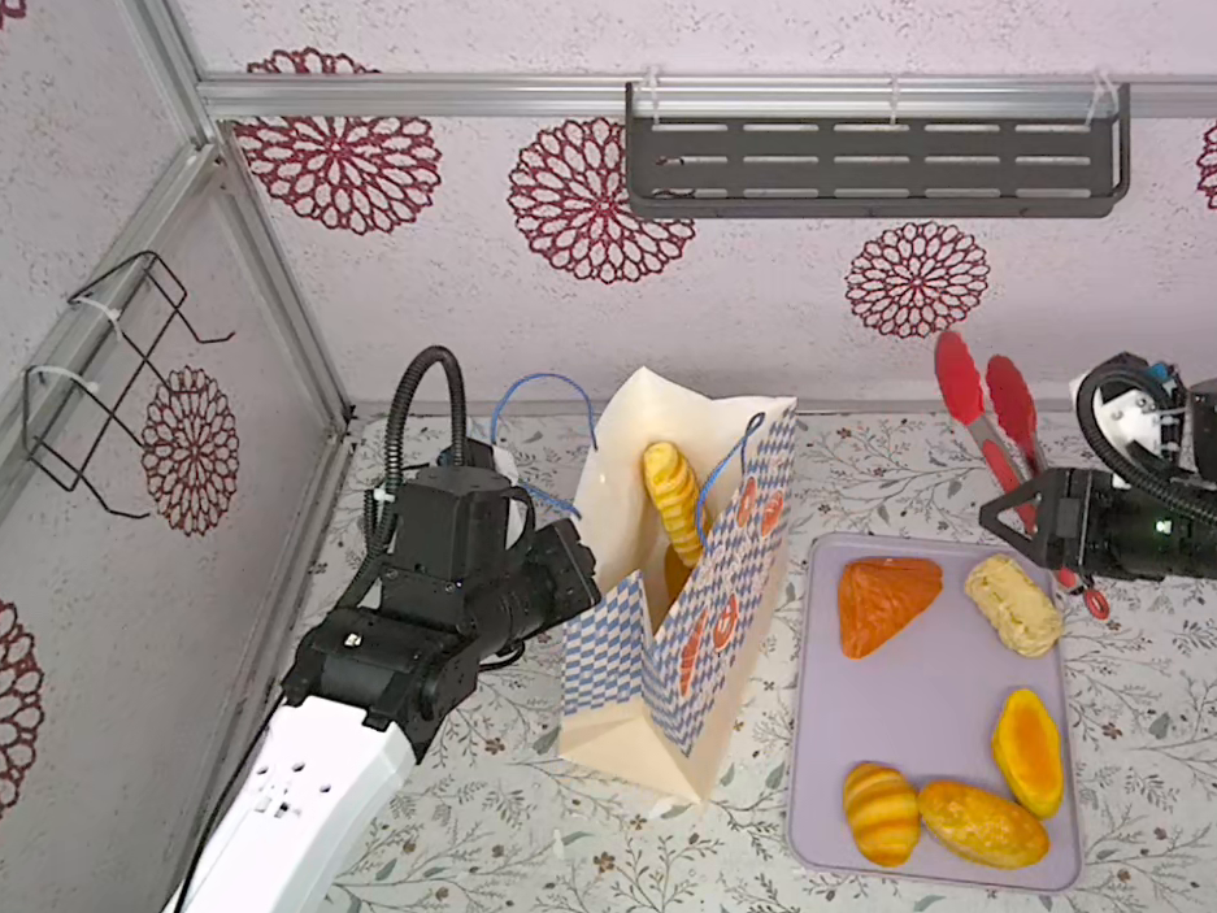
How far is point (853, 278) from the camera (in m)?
1.155
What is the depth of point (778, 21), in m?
0.912
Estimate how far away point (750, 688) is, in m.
0.989
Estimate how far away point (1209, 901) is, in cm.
85.3
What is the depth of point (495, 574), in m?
0.592
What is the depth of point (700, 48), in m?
0.926
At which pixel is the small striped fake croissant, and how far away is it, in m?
(882, 808), 0.872 m
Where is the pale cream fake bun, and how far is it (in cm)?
(1029, 625), 98.2 cm
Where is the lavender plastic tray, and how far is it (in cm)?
(948, 661), 100.1 cm
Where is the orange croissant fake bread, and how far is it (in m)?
(876, 609), 0.998 m
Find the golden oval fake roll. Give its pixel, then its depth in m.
(978, 826), 0.843 m
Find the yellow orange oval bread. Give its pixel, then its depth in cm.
(1026, 737), 91.2 cm
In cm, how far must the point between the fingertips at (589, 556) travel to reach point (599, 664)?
9.1
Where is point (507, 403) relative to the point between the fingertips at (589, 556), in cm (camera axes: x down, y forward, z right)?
-12.2, -1.6, -6.2
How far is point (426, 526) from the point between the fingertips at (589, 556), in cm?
23.2
